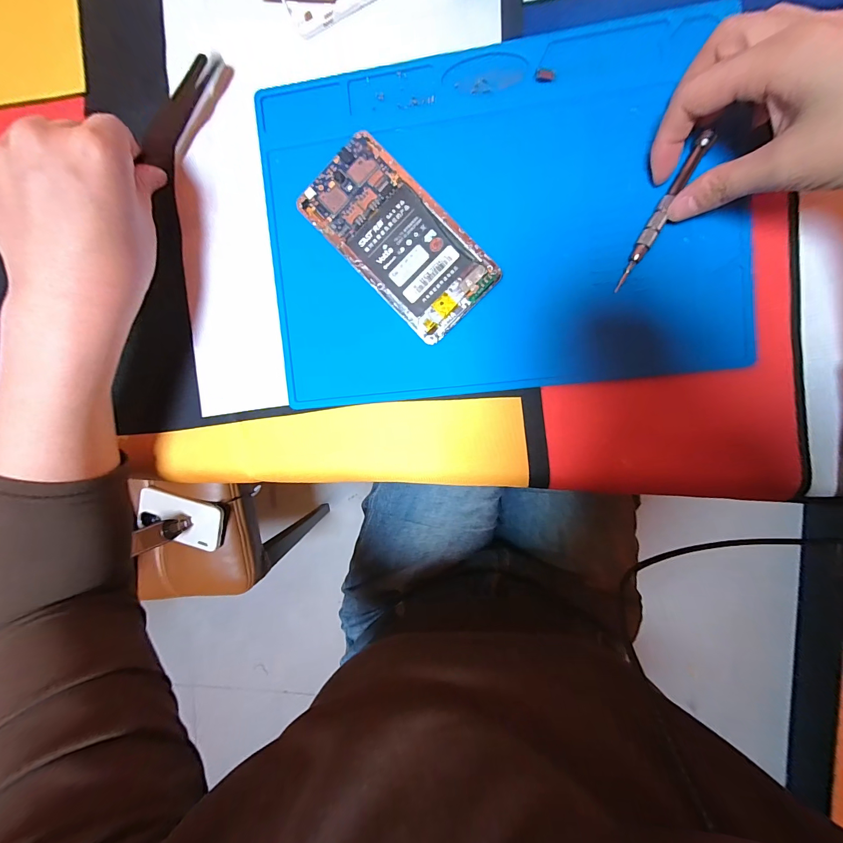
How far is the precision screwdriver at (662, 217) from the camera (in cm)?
23.0
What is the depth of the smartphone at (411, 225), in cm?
25.1
